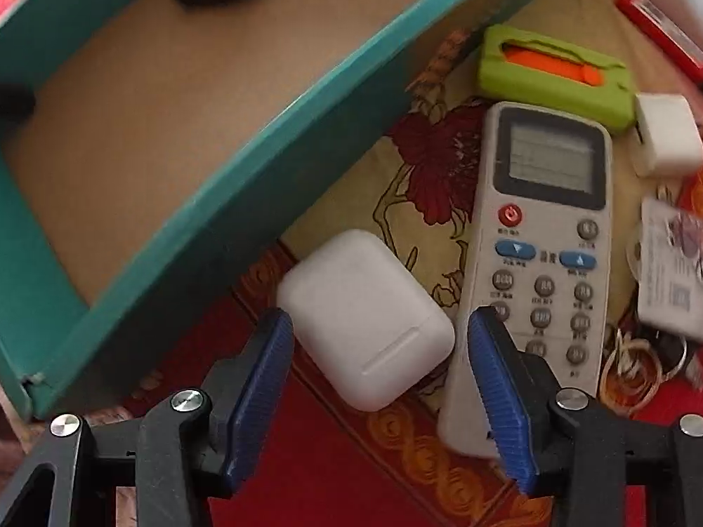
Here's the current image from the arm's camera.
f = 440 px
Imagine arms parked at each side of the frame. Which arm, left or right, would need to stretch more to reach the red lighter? left
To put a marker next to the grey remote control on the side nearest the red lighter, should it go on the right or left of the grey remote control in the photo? right
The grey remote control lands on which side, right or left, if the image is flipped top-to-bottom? right
